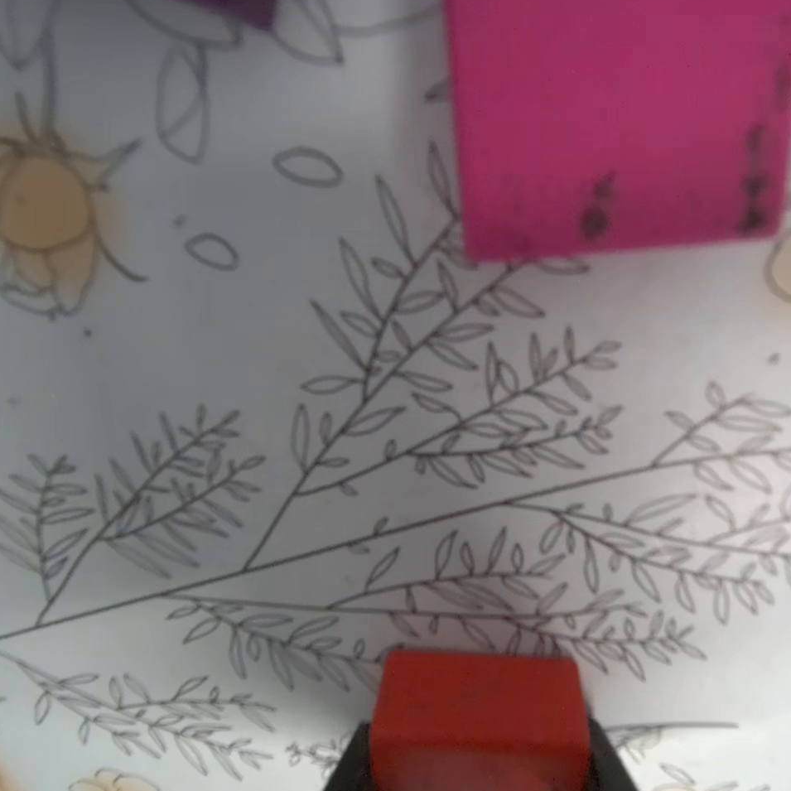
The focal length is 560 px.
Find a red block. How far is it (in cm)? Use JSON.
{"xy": [479, 724], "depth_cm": 8.1}
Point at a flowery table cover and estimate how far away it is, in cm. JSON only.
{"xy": [159, 437], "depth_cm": 7.8}
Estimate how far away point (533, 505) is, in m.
0.08
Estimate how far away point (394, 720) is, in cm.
8.1
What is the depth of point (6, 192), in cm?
6.6
